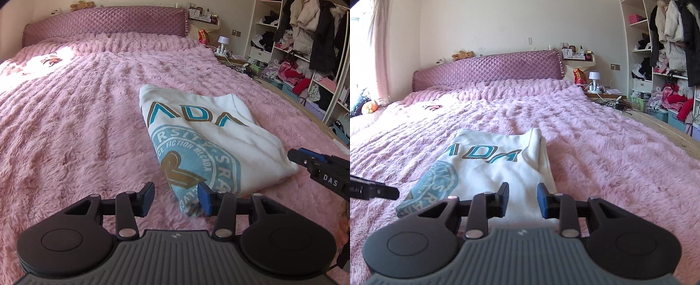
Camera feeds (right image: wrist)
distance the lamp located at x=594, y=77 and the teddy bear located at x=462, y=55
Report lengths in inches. About 67 inches, straight-line.
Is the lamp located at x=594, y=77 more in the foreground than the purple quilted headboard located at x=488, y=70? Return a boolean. True
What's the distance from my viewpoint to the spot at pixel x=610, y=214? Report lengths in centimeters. About 7 centimeters from the camera.
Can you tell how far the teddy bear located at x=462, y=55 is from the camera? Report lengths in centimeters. Depth: 188 centimeters.
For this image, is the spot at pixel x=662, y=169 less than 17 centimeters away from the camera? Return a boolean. False
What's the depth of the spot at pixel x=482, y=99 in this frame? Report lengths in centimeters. About 146 centimeters from the camera.
